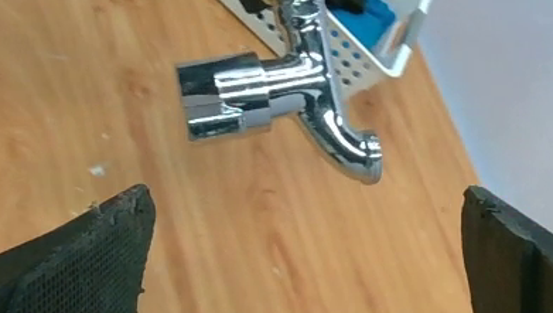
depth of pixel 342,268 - 53.7 centimetres.
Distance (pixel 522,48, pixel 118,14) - 47.0 centimetres.
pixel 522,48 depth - 70.5 centimetres.
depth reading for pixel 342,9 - 63.7 centimetres.
